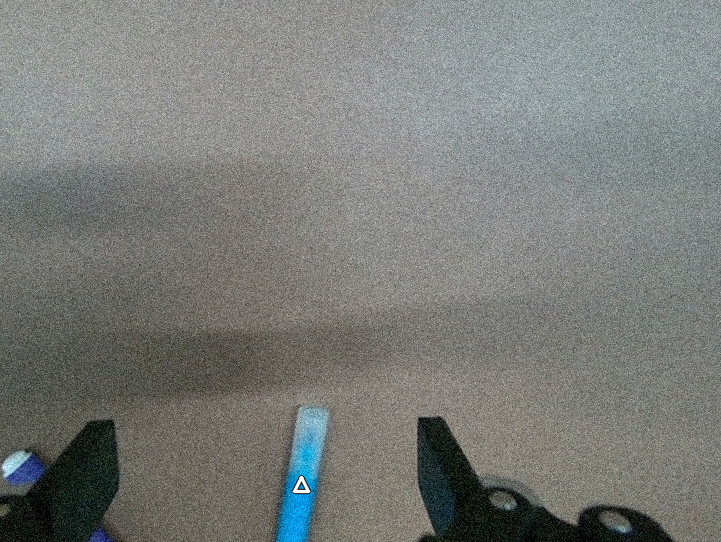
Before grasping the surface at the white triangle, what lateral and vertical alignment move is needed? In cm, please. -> About 1.2 centimetres right and 7.5 centimetres down.
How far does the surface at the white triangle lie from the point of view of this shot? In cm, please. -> 26.1 centimetres from the camera.
